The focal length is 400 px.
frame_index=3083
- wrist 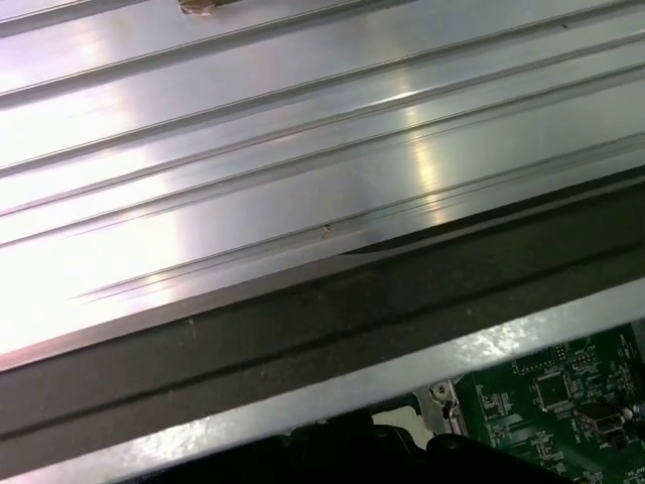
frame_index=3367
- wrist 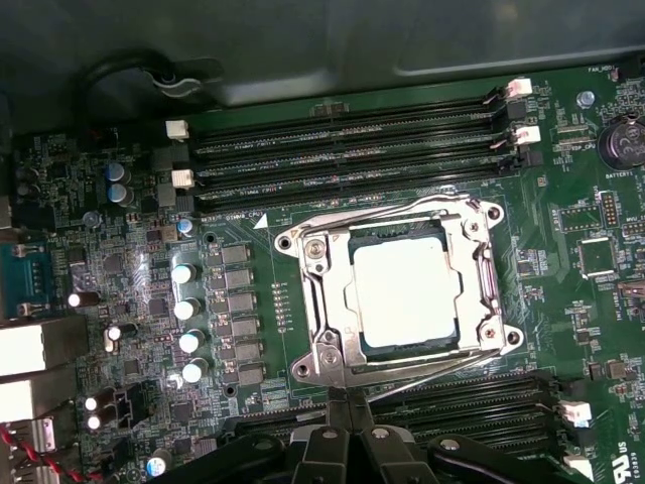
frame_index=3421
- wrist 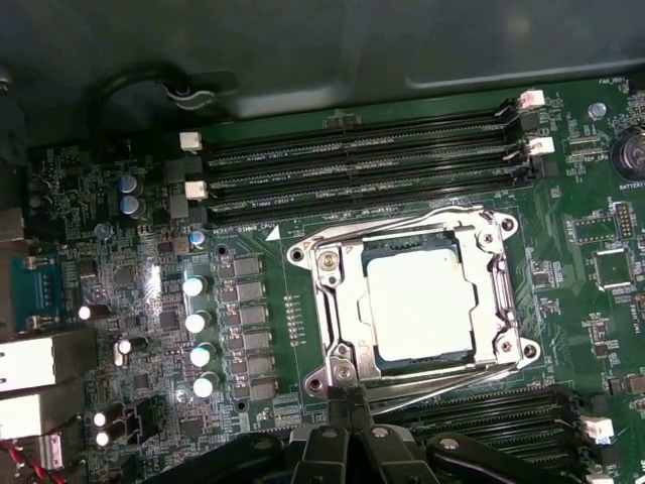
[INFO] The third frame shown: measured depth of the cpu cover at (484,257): 17.0 centimetres
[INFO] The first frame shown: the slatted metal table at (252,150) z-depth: 22.3 centimetres
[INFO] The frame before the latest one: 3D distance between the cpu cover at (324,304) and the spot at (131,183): 10.0 centimetres
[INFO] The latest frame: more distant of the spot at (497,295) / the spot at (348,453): the spot at (497,295)
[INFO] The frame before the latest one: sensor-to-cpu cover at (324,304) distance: 17.0 centimetres
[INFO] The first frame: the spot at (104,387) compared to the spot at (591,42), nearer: the spot at (104,387)
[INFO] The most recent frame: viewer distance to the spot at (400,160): 17.7 centimetres
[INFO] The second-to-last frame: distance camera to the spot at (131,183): 17.4 centimetres
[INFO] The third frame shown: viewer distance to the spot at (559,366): 17.3 centimetres
